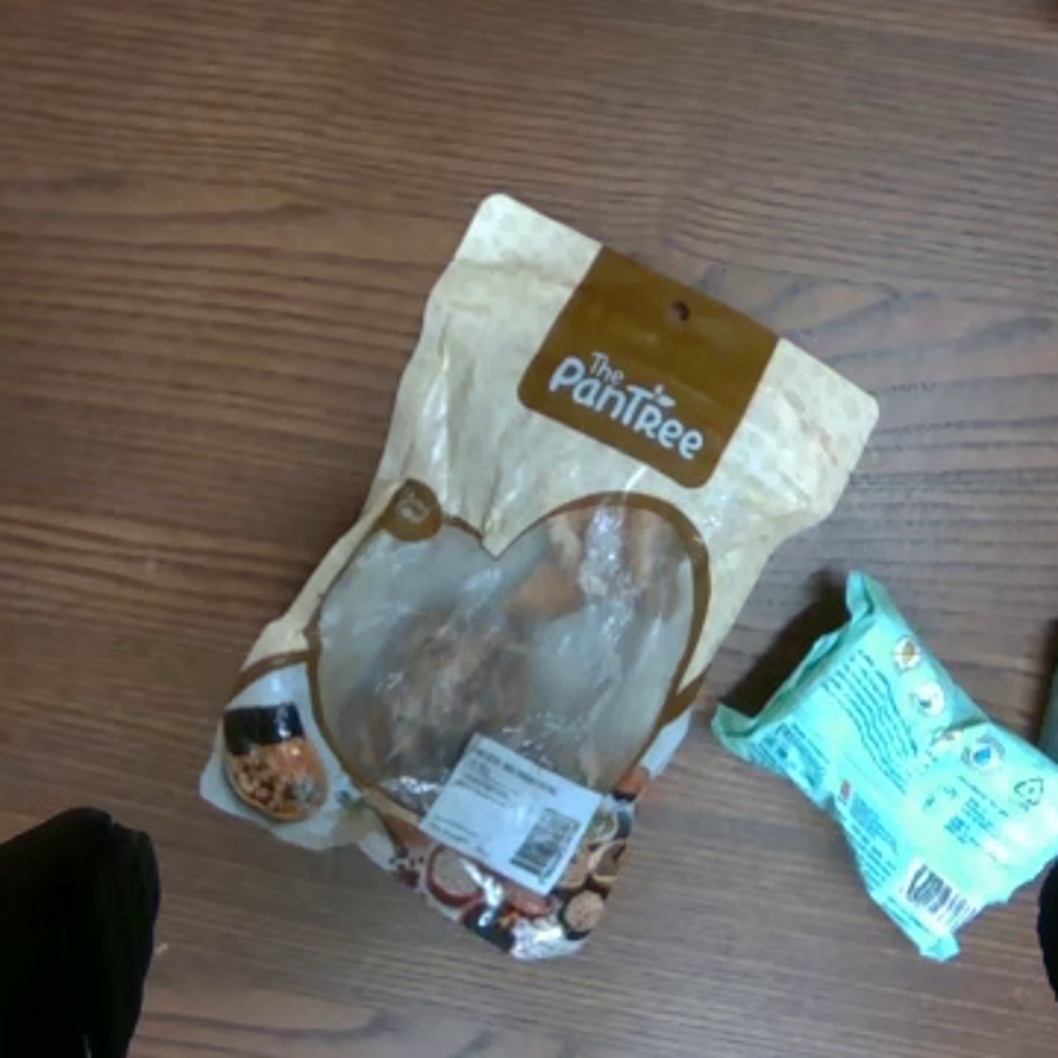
1. Could the gripper sweep through the whole left half of the photo and hit the teal packet @ (953, 806)?
no
2. If we cropped this photo down to only its left half, would the teal packet @ (953, 806) still be in it?
no
